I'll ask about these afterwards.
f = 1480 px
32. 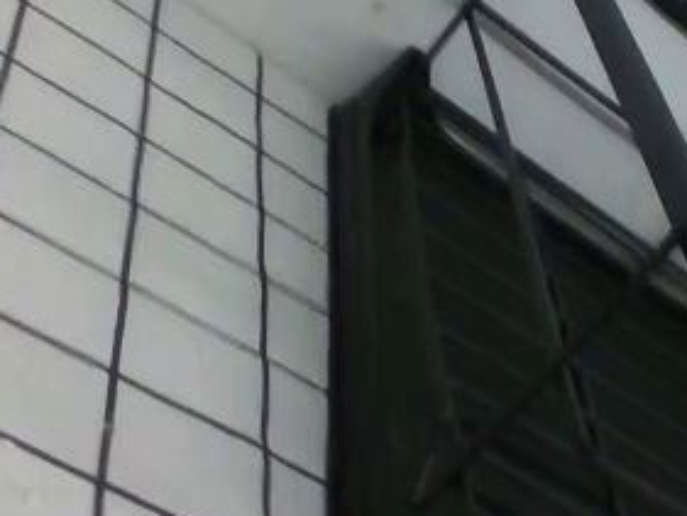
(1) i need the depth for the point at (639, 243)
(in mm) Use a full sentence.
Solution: In camera coordinates, the point at (639, 243) has a depth of 633 mm.
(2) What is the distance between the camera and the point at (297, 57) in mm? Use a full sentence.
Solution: The point at (297, 57) has a depth from the camera of 578 mm.
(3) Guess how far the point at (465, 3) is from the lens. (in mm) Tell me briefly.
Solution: The point at (465, 3) sits 565 mm from the camera.
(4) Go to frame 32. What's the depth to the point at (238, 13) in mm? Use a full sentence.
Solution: The distance between the camera and the point at (238, 13) comes out to 568 mm.
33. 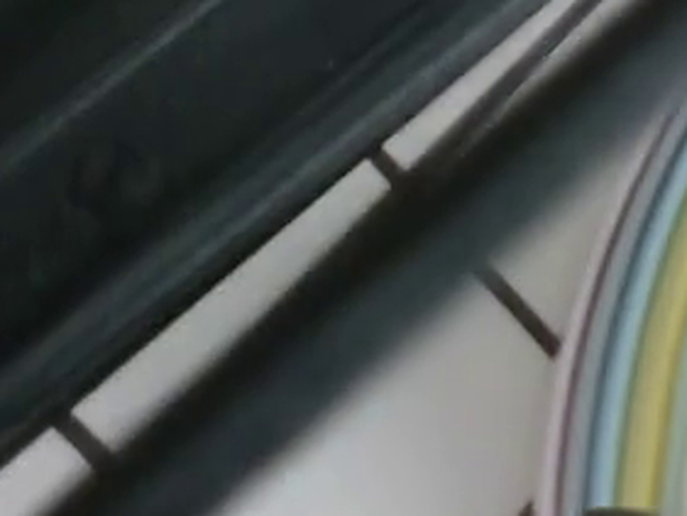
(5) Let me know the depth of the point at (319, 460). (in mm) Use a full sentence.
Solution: Looking through the camera, the point at (319, 460) is about 162 mm away.
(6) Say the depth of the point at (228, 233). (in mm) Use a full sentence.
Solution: Along the camera's viewing axis, the point at (228, 233) is 160 mm out.
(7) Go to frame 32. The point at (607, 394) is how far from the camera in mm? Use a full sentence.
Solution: Seen from the camera, the point at (607, 394) lies at a depth of 537 mm.
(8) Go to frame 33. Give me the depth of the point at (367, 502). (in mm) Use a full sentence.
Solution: The z-distance from the camera to the point at (367, 502) is 163 mm.
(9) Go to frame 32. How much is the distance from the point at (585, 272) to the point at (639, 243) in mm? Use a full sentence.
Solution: Taking depth into account, the point at (585, 272) and the point at (639, 243) are 41 mm apart.
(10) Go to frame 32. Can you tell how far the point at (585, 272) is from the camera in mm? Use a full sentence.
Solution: The point at (585, 272) has a depth from the camera of 605 mm.
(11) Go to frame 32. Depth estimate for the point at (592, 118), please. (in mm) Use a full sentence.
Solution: The point at (592, 118) has a depth from the camera of 602 mm.
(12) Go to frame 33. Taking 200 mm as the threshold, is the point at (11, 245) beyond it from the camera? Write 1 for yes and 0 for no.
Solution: 0
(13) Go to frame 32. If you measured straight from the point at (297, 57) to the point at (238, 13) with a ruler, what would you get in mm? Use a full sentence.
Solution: Going straight from the point at (297, 57) to the point at (238, 13) covers 29 mm.
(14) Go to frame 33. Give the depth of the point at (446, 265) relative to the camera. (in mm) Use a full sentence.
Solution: The distance between the camera and the point at (446, 265) comes out to 170 mm.
